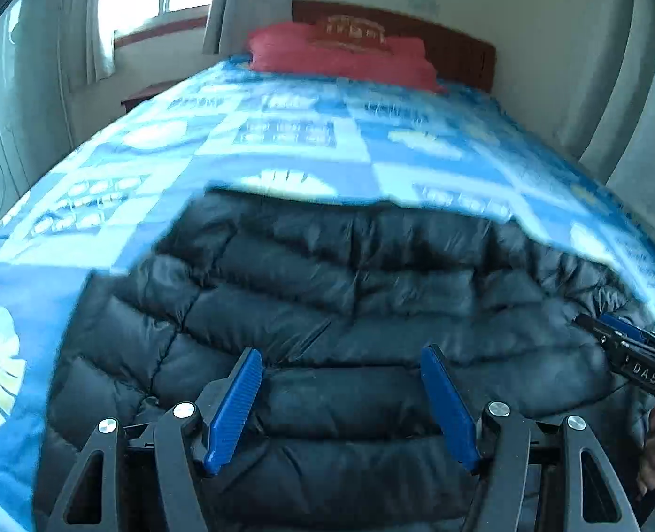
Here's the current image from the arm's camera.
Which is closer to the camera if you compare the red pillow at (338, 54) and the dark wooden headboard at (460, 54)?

red pillow

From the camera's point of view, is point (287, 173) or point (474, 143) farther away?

point (474, 143)

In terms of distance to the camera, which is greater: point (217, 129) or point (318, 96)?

point (318, 96)

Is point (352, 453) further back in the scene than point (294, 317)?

no

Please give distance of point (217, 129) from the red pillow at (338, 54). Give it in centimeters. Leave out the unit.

80.7

